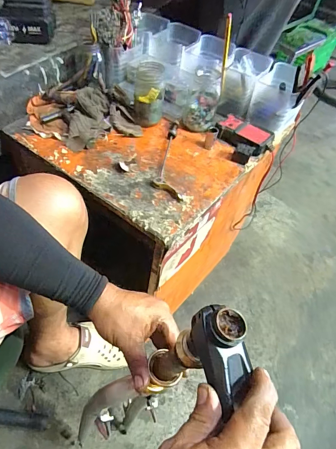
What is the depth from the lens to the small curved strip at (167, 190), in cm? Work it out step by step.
Edge pixels: (151, 180), (183, 199)
True size across the line of sight ≈ 6.6 cm
Size in pixels = √((183 - 151)² + (199 - 180)²) = 37 px
Focal length ≈ 330 px
Distance = focal length · true size / size in pixels = 330 · 6.6 / 37 = 58.9 cm
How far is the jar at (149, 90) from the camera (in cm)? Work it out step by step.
Edge pixels: (149, 60), (149, 127)
True size across the line of sight ≈ 13.3 cm
Size in pixels = 127 - 60 = 67 px
Distance = focal length · true size / size in pixels = 330 · 13.3 / 67 = 65.5 cm
